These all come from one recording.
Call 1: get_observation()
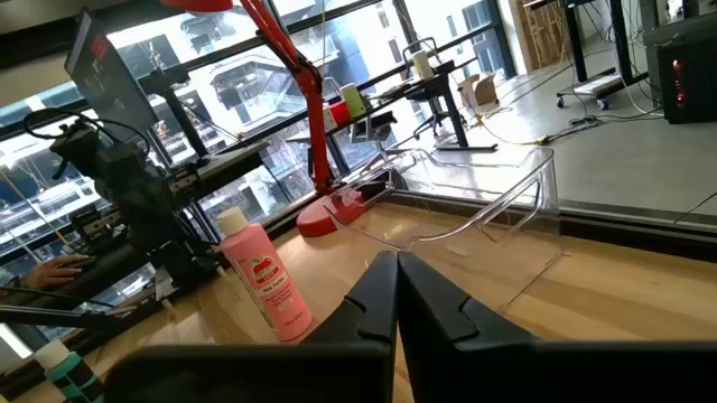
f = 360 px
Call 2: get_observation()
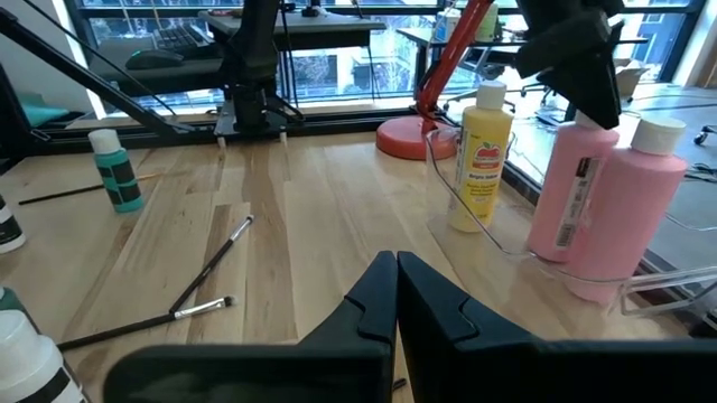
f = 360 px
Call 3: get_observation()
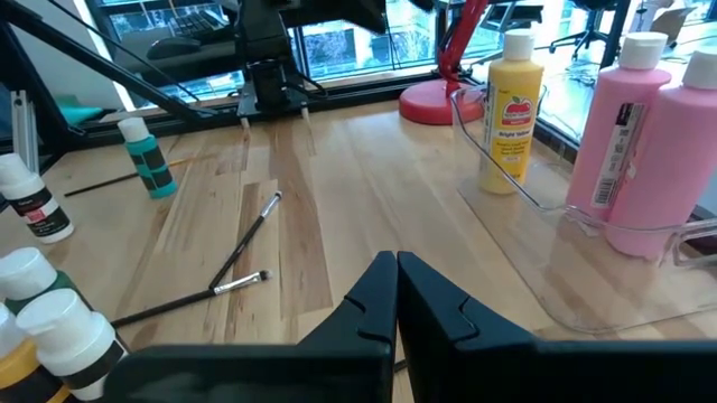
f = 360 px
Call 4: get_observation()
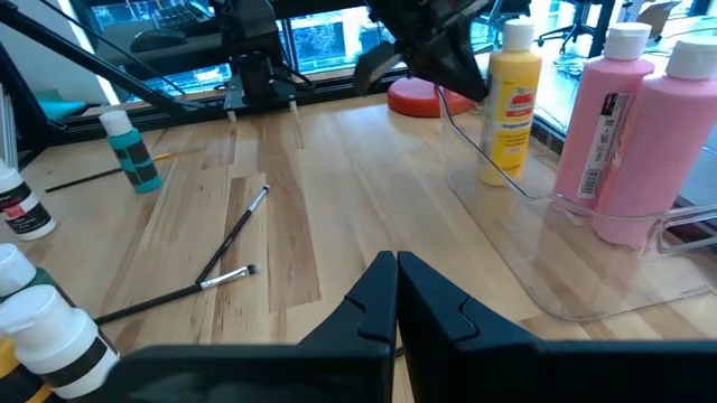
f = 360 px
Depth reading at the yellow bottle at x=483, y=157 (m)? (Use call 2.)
The depth is 0.37 metres.
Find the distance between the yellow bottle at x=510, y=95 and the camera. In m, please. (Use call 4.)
Maybe 0.34 metres.
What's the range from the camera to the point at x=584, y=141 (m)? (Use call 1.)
2.57 metres.
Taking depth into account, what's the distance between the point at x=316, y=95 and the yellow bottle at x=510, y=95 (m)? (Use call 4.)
Just about 0.40 metres.
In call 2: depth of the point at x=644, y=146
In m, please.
Estimated at 0.26 metres.
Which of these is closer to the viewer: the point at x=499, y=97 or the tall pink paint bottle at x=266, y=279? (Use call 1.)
The tall pink paint bottle at x=266, y=279, it seems.
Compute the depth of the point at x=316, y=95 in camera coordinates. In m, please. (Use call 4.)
0.66 metres.
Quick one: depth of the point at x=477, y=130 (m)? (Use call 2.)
Around 0.36 metres.
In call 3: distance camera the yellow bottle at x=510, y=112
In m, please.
It's about 0.35 metres away.
